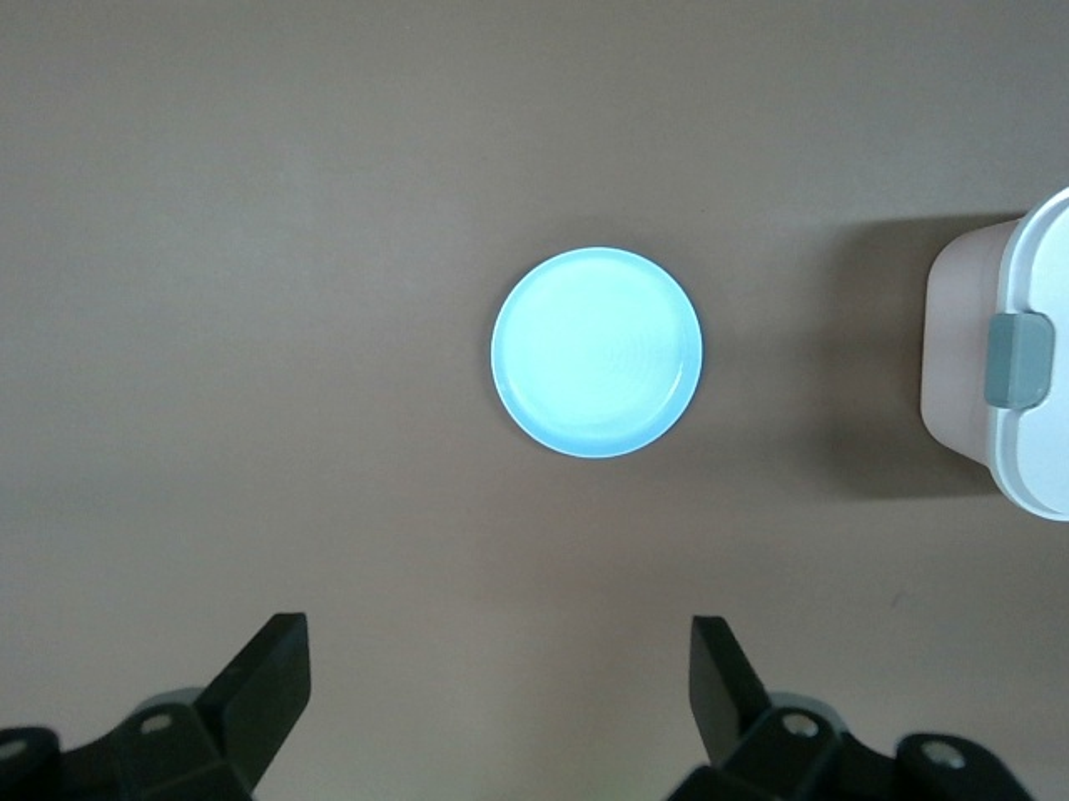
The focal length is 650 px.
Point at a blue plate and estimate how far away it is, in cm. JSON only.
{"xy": [595, 349], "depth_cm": 58.2}
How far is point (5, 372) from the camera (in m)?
0.595
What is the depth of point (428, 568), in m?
0.626
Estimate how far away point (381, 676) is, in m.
0.646
